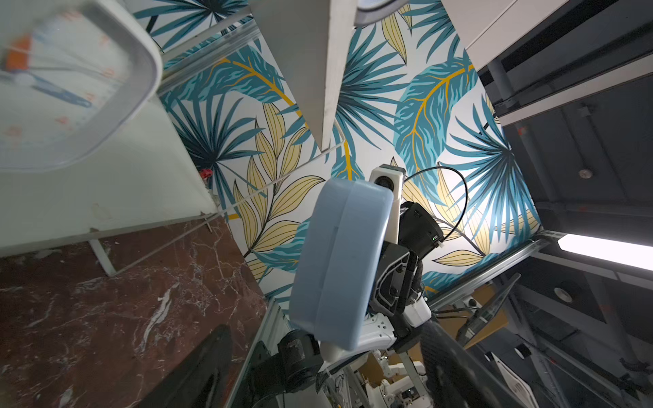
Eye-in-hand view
> how much to move the arm left or right and up or down so it lines up with the white clock near (80, 71)
A. left: 4.4 in / down: 3.6 in
B. left: 4.4 in / up: 3.6 in
C. right: 4.4 in / down: 3.6 in
D. right: 4.4 in / up: 3.6 in
B. left: 4.4 in / up: 3.6 in
> Going 1 in along the direction the fingers point: short of the white clock near (80, 71) still?
A. Yes
B. No
A. Yes
